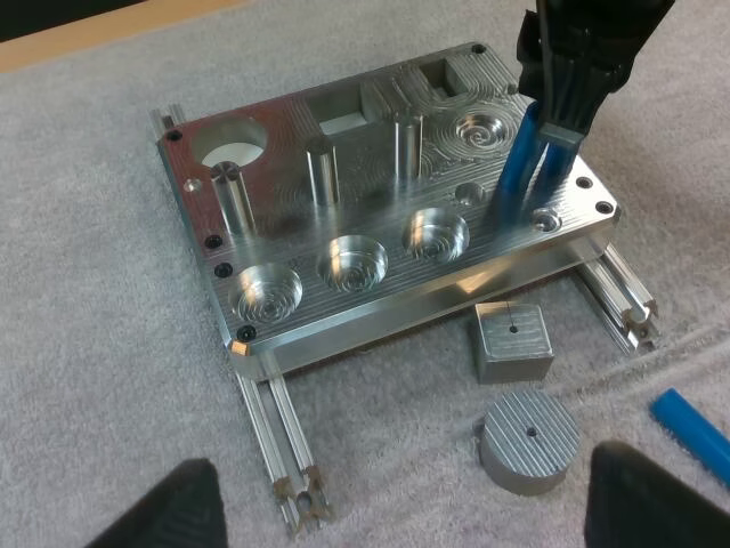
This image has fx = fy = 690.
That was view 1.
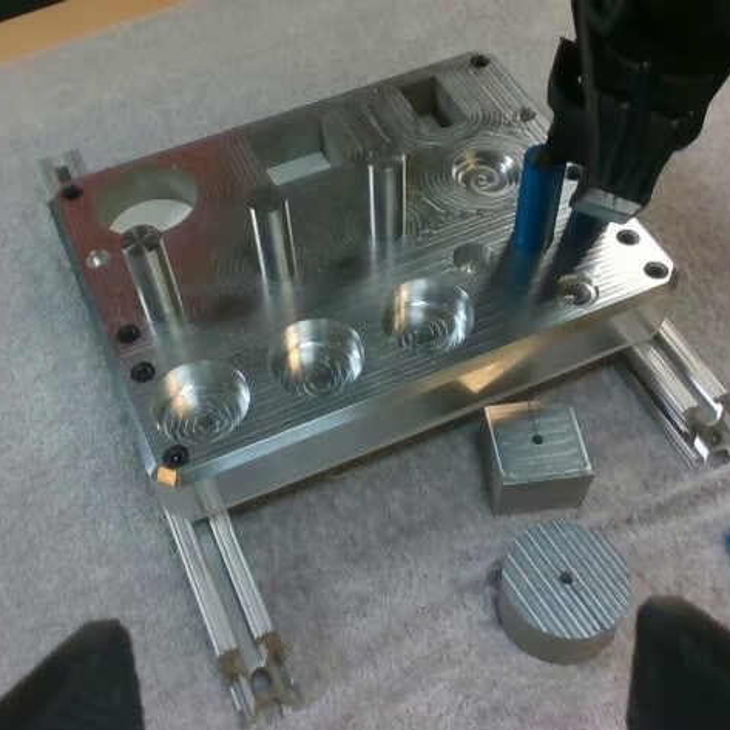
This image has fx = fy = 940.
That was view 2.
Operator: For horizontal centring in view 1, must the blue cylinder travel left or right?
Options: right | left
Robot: left
